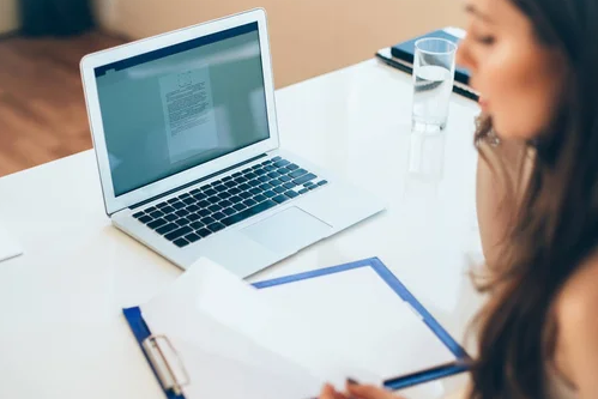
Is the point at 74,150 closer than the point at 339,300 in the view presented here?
No

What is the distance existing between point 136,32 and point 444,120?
8.08ft

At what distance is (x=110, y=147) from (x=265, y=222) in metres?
0.23

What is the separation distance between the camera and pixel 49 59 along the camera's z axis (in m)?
3.34

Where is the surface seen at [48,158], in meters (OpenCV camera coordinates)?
(-0.86, -0.14, 2.61)

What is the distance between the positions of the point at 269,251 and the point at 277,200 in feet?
0.41

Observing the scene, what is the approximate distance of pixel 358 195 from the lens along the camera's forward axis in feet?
3.73

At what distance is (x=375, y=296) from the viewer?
36.8 inches

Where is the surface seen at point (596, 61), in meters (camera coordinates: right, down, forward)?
(0.22, -0.10, 0.57)

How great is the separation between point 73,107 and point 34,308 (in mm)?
2180

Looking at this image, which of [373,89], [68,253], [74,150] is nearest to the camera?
[68,253]

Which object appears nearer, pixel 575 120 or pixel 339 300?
pixel 575 120

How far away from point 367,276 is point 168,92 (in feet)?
1.25

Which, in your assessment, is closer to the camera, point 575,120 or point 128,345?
point 575,120

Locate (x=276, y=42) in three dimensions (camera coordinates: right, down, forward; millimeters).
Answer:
(-81, -559, 2712)

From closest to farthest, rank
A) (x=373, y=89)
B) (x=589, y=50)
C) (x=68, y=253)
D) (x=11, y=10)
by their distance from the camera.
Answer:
(x=589, y=50) < (x=68, y=253) < (x=373, y=89) < (x=11, y=10)

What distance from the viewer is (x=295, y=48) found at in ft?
8.70

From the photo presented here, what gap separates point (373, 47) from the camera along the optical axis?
2345 millimetres

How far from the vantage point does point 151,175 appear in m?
1.09

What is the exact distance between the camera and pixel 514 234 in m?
0.75

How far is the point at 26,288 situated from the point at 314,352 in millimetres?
379

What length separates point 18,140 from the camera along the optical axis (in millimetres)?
2740

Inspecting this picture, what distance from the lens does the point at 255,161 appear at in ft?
3.94
